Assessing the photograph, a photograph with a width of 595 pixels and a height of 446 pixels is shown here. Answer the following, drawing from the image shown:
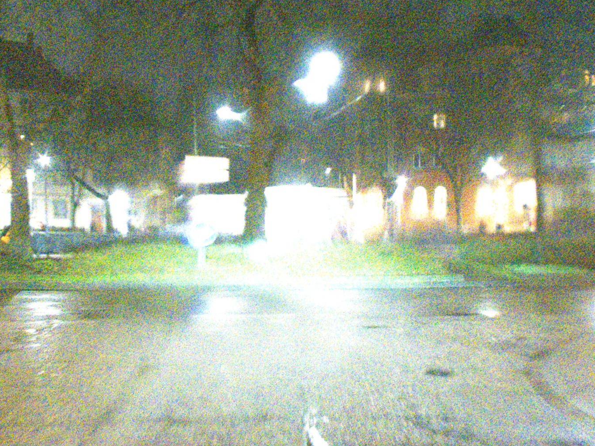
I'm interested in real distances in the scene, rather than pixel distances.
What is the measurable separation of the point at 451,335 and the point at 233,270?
877cm

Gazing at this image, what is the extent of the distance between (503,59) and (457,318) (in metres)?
13.6

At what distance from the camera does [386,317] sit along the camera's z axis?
37.9ft

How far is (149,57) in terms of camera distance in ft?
64.4

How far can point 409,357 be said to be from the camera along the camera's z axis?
26.6ft

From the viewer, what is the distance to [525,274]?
60.7 feet

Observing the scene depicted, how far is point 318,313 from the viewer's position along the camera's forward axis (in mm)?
11951

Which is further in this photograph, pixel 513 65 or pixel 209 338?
pixel 513 65

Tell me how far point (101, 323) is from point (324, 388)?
17.3 ft

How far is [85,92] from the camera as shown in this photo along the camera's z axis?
70.6 ft

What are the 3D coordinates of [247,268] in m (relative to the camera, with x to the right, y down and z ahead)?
(-1.24, 1.08, 17.74)

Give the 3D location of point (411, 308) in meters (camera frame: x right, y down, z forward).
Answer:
(2.02, 1.44, 12.74)

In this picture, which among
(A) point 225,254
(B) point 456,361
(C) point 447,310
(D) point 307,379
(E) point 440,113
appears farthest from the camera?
(E) point 440,113

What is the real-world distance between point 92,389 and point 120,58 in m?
14.2

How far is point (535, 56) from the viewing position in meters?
21.3

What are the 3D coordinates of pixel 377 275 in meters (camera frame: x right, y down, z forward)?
(1.95, 1.23, 17.48)

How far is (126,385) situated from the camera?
6.82 metres

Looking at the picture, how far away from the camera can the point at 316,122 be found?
24564mm

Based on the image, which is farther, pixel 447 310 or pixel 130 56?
pixel 130 56

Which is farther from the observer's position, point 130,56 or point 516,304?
point 130,56

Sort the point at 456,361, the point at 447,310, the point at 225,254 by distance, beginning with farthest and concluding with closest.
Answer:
the point at 225,254 → the point at 447,310 → the point at 456,361

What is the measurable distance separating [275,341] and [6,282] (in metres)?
11.2

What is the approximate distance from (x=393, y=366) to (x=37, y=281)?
1260cm
